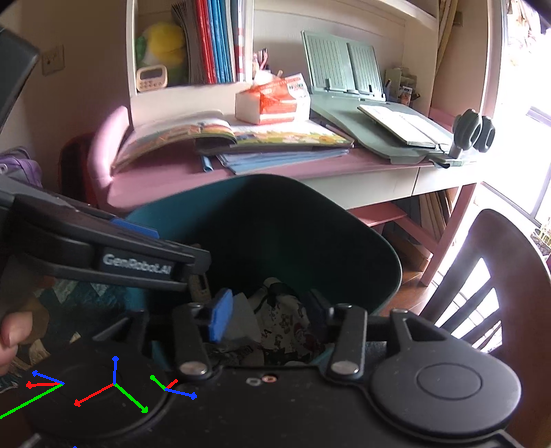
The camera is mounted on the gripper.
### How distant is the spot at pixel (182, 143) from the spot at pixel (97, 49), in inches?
Approximately 21.9 inches

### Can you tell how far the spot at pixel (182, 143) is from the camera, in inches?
Approximately 15.5 inches

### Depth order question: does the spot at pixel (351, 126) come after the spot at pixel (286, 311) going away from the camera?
Yes

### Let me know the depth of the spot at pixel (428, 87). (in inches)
Approximately 31.9 inches

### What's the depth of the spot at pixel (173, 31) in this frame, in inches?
Approximately 17.9 inches

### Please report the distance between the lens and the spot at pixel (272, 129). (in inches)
Approximately 16.6 inches

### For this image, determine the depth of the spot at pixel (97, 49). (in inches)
Approximately 19.0 inches

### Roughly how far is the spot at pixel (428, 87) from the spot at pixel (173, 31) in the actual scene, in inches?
Approximately 39.0 inches

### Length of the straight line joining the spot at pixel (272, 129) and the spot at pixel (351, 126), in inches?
Approximately 6.7 inches

